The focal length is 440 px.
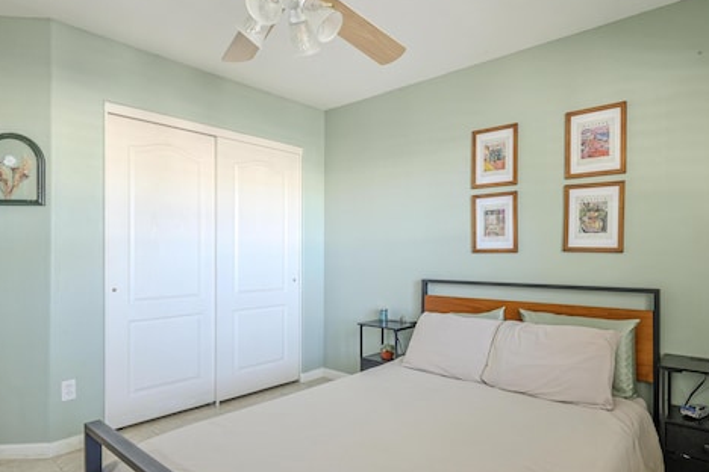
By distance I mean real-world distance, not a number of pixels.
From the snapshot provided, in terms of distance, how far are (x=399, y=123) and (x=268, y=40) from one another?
4.15 ft

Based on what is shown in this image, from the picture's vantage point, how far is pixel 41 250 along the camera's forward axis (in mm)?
2952

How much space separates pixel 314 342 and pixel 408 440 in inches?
106

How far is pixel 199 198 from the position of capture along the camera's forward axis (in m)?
3.64

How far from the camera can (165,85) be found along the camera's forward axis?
348cm

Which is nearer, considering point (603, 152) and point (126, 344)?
point (603, 152)

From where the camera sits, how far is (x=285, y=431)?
1880 mm

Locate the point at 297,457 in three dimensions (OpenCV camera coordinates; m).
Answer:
(-0.20, 0.82, 1.64)

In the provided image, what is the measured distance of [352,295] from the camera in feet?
13.7

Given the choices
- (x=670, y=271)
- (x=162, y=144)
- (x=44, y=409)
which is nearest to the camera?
(x=670, y=271)

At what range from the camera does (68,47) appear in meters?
3.04

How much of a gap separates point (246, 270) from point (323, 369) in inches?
51.2

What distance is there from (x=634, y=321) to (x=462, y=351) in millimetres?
983

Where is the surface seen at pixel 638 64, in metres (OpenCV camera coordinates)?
(1.68, -1.02, 2.48)

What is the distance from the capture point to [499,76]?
123 inches

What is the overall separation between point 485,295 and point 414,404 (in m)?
1.25

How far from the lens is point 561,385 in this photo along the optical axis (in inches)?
83.4

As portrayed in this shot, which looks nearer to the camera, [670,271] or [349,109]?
[670,271]

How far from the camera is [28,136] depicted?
9.75 ft

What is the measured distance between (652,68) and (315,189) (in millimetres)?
2947

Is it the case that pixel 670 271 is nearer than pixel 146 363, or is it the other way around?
pixel 670 271

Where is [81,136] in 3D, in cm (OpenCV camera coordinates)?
(-174, -63, 309)

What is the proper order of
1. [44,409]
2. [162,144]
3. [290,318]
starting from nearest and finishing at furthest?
1. [44,409]
2. [162,144]
3. [290,318]
